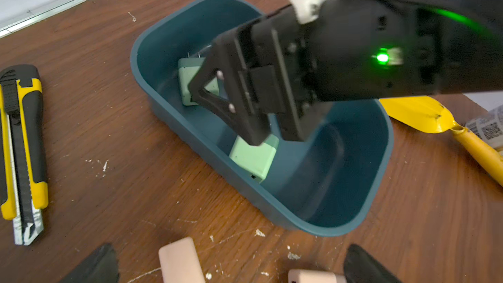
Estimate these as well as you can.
Prompt: how far are the fingertips from the yellow-black utility knife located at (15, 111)? Tell me briefly.
Response: Estimated at 0.235 metres.

